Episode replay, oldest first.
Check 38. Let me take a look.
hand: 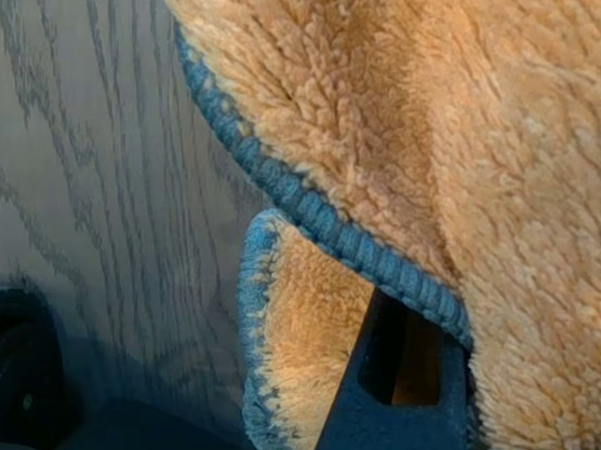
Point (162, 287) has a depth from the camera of fifty-three centimetres.
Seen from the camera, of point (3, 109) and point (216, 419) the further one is point (216, 419).
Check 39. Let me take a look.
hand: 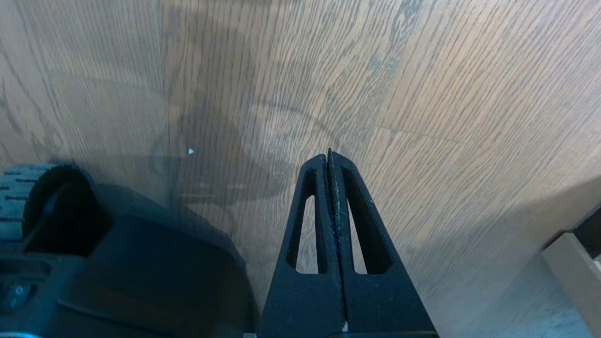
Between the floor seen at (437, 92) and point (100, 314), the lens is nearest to point (100, 314).
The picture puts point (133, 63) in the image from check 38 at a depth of forty-six centimetres.
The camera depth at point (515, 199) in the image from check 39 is forty-nine centimetres.
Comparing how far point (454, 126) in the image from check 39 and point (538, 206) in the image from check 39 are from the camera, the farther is point (538, 206) in the image from check 39.
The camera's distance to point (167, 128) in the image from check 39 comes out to forty-four centimetres.
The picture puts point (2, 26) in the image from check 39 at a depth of thirty-six centimetres.
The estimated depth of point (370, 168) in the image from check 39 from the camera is forty-seven centimetres.
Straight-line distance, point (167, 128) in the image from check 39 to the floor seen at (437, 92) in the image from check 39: thirty-three centimetres.
